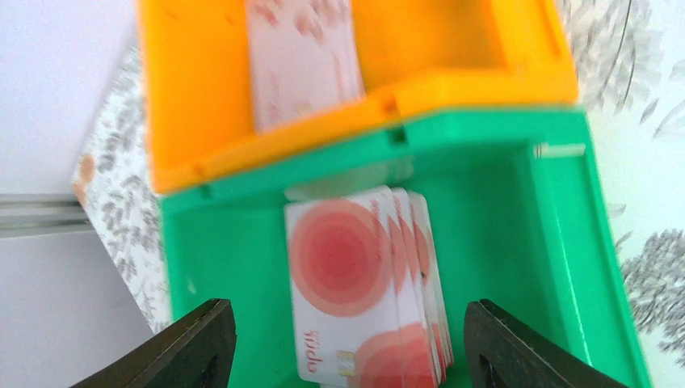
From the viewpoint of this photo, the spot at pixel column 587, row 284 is 11.8 centimetres away.
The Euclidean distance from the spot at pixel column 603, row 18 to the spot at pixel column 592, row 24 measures 0.4 centimetres.
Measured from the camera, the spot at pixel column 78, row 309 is 31.6 centimetres away.
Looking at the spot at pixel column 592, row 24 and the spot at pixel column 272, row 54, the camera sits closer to the spot at pixel column 592, row 24.
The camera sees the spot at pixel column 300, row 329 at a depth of 17.1 centimetres.
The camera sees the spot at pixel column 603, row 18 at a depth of 14.9 centimetres.
